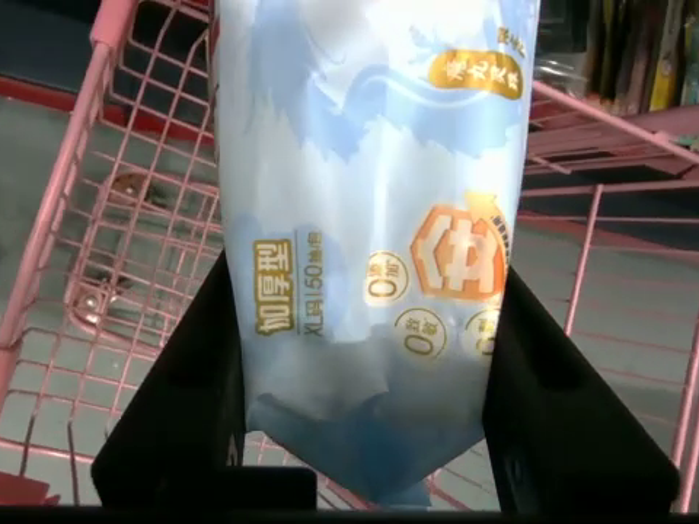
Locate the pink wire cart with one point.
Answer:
(130, 189)

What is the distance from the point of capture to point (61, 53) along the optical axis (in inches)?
28.55

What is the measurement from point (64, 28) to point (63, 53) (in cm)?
3.9

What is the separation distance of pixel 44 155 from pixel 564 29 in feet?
2.737

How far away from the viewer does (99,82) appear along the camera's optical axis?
0.761 ft

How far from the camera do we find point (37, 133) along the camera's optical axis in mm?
786

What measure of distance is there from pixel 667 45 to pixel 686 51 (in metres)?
0.060

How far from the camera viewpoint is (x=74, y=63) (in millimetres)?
734

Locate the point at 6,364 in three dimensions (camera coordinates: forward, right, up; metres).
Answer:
(0.212, -0.161, -0.048)

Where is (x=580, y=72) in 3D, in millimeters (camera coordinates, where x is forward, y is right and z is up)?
(687, 318, 264)

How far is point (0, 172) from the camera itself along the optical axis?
0.769 meters

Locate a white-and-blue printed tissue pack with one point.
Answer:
(372, 219)

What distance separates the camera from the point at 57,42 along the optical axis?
0.721 metres

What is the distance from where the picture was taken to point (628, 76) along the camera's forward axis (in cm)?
74.3

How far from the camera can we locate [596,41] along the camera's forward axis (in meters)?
0.728
